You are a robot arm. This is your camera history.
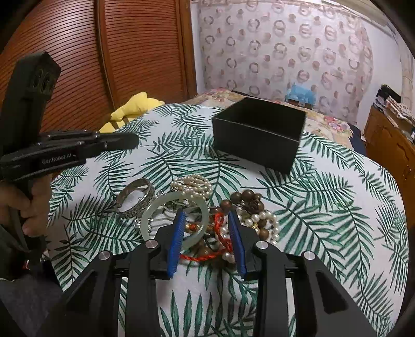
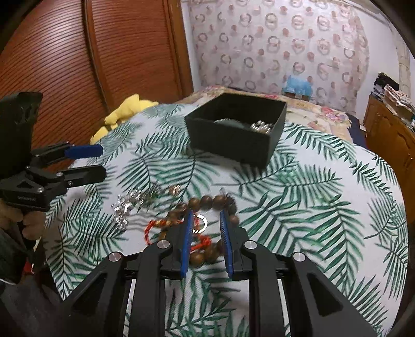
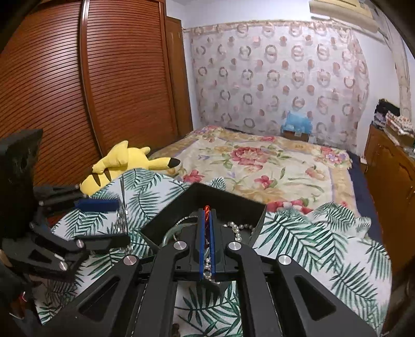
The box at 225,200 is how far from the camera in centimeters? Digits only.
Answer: 24.2
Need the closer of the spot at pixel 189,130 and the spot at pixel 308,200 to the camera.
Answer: spot at pixel 308,200
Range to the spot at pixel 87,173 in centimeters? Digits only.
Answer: 60.2
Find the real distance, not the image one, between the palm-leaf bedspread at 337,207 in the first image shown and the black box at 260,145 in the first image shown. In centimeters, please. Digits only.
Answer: 13.9
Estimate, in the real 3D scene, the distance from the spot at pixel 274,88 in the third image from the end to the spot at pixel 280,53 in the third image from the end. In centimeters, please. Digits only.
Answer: 48.8
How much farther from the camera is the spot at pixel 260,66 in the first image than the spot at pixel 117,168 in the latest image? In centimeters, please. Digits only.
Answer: 93.0
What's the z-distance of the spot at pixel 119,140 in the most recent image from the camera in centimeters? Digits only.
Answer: 92.3
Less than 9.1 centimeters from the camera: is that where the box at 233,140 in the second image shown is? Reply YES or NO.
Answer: NO.
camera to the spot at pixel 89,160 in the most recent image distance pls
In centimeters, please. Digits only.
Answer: 79.7
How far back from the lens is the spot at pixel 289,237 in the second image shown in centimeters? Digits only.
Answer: 13.6
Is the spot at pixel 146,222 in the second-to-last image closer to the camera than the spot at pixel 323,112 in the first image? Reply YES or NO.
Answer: YES.
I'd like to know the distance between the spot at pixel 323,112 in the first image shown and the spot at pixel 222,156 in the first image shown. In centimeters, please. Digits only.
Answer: 202.4
